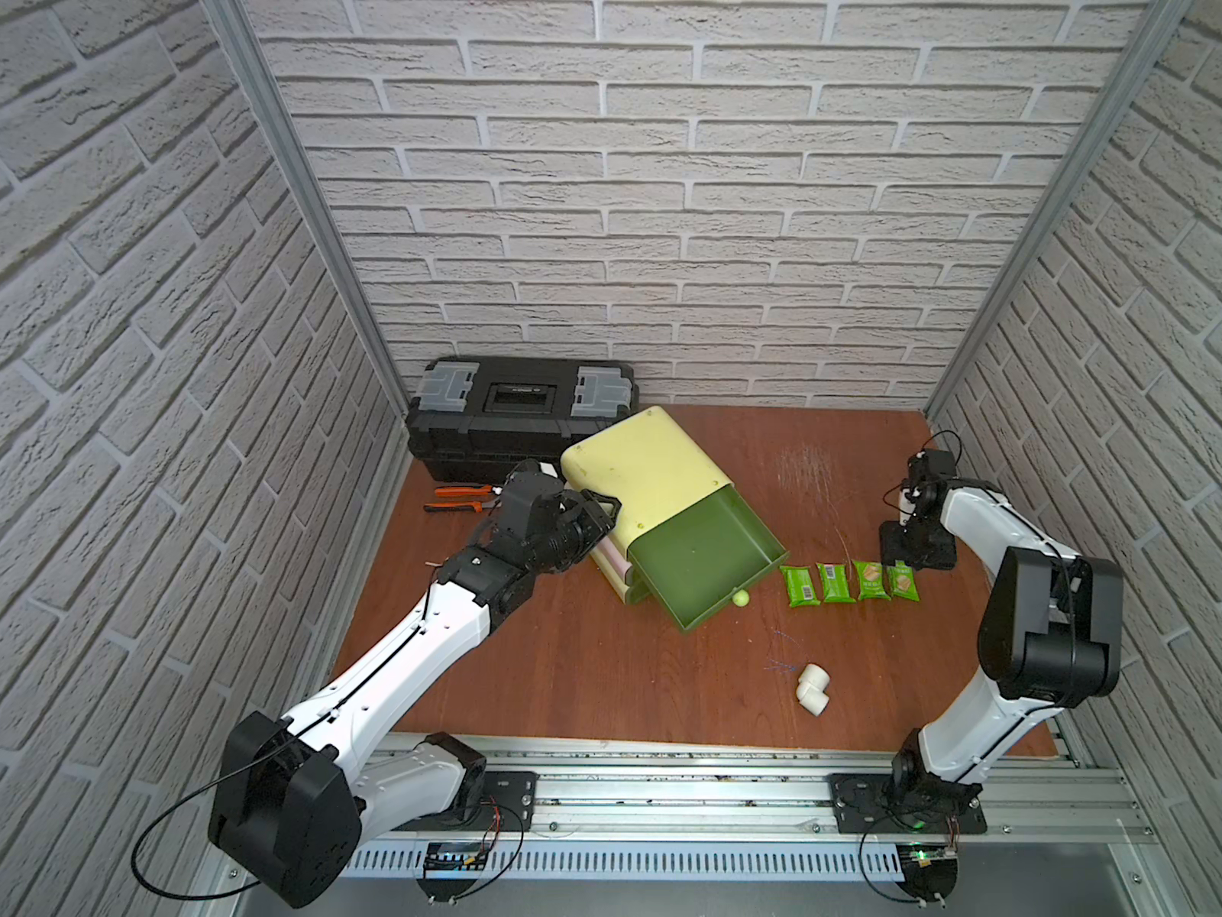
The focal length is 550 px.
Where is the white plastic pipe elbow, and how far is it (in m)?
(813, 682), 0.836 m
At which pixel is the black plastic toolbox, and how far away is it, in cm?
(468, 419), 97.2 cm
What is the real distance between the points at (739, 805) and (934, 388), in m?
0.935
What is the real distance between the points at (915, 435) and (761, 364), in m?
0.371
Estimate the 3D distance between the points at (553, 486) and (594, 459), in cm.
24.4
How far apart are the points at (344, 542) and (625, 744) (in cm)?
64.2
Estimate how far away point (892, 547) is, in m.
0.868
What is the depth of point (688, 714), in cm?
83.7
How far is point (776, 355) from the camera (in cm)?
116.4
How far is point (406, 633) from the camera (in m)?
0.496
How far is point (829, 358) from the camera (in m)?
1.164
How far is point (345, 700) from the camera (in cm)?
44.1
